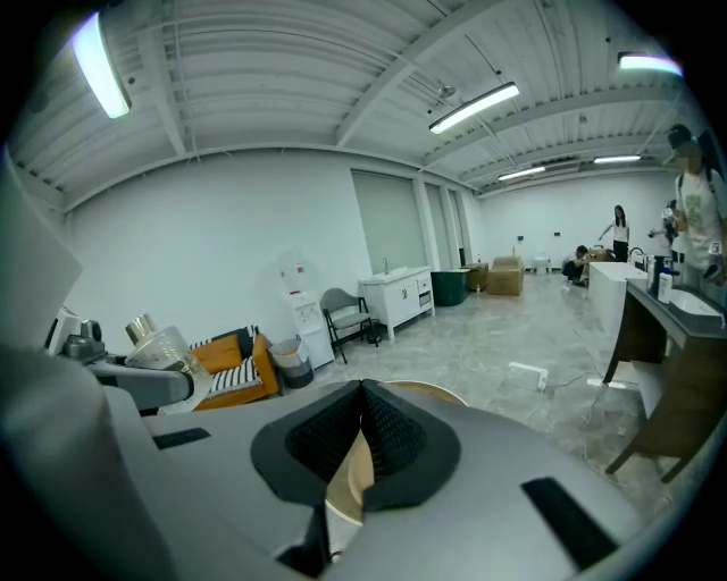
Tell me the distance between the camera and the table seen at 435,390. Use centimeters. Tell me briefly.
Its depth is about 66 centimeters.
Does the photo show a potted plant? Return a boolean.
false
